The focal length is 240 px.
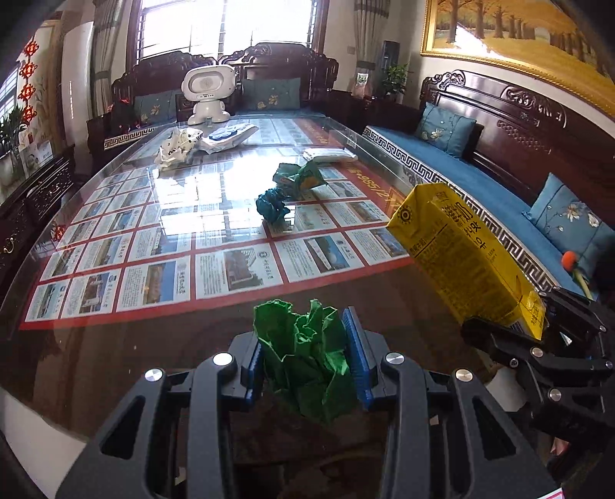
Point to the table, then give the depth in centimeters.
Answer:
[115,346], 16.6 centimeters

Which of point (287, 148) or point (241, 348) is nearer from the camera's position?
point (241, 348)

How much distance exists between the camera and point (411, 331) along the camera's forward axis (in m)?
0.224

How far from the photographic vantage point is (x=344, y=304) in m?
0.245

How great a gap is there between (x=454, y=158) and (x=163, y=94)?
2378mm

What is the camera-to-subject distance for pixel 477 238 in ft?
0.384

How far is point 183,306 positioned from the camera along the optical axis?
219mm

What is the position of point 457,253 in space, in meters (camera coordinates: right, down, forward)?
(0.079, -0.001, 0.108)

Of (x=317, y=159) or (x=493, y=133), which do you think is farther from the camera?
(x=493, y=133)

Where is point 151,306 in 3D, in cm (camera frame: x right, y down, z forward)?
(-17.0, 5.4, 21.0)

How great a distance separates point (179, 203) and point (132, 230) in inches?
3.92

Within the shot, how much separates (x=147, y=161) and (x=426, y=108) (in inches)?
73.09

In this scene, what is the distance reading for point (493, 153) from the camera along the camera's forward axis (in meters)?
1.056

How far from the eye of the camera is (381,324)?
0.230 m

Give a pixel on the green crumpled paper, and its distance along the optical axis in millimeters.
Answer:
(304, 365), 91 millimeters

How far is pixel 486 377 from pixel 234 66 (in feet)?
8.164

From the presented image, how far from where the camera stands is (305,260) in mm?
290

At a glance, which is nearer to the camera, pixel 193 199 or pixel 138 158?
pixel 193 199

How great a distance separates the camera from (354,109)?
5.020 feet
